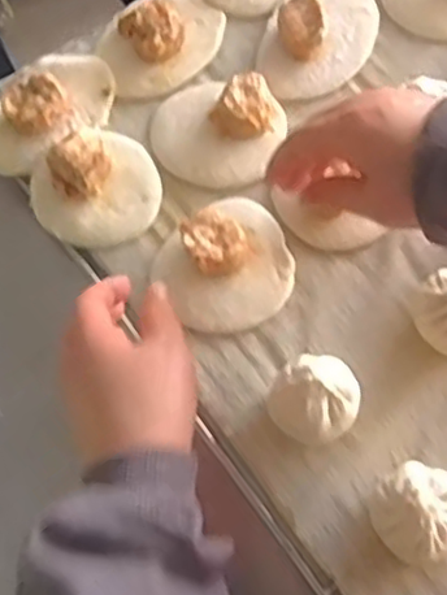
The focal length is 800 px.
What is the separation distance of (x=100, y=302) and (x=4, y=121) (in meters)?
0.211

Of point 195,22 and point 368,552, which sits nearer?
point 368,552

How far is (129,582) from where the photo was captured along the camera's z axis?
32.7 cm

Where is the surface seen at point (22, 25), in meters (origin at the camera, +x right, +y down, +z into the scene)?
(-0.399, -0.546, 1.681)

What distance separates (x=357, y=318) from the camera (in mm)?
525

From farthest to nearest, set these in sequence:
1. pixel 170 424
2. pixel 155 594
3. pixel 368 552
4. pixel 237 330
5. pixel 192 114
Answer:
1. pixel 192 114
2. pixel 237 330
3. pixel 368 552
4. pixel 170 424
5. pixel 155 594

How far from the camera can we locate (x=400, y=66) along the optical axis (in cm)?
60.4

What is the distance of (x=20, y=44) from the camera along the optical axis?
1691 millimetres

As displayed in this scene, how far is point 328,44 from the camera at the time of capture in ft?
1.984

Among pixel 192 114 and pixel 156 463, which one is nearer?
pixel 156 463

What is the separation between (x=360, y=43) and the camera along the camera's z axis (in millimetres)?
605

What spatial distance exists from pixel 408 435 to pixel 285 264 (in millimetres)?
142

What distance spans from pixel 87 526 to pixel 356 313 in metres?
0.252

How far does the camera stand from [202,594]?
0.346 m

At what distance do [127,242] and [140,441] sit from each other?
0.736ft

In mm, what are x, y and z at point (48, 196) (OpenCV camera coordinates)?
(-123, -71, 585)

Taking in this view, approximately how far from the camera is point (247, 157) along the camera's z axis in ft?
1.915

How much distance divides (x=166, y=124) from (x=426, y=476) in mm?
317

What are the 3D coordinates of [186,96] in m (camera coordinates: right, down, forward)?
(-0.026, -0.148, 0.606)

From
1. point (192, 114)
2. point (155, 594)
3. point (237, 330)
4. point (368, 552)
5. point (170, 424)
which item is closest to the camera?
point (155, 594)

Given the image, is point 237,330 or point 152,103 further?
point 152,103

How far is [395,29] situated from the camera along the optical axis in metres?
0.614

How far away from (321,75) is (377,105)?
7.93 inches
